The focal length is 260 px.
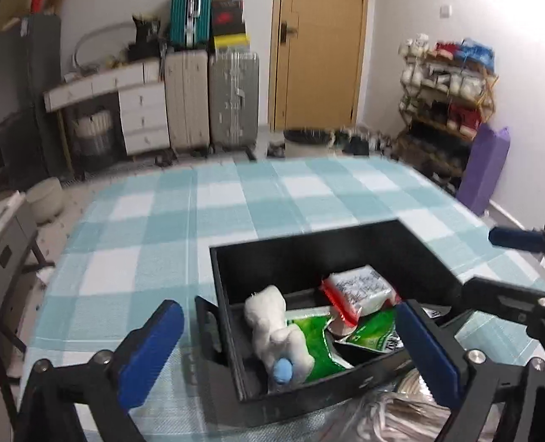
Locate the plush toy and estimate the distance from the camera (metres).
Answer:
[276, 335], 0.159 metres

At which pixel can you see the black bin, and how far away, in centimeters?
[325, 251], 22.1 centimeters

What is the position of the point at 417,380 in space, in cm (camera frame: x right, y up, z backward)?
(10.8, -12.2, -14.6)

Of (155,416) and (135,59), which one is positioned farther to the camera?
(135,59)

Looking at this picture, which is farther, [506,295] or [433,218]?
[433,218]

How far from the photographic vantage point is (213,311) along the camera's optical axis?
0.169m

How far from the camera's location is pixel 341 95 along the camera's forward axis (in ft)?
7.513

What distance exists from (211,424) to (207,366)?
5.0cm

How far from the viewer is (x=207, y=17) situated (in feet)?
4.316

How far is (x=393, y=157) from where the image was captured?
1783 millimetres

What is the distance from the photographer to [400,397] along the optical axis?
12.4 cm

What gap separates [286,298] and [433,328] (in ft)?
0.558

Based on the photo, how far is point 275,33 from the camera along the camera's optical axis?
180.4 cm

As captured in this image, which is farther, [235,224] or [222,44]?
[222,44]

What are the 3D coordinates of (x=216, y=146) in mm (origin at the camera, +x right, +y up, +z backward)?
(-417, 545, -1814)

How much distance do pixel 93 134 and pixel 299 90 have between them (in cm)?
179.3

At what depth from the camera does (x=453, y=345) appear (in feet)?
0.208

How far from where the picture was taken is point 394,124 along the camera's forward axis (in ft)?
6.483

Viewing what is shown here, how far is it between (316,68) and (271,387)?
248.9 cm
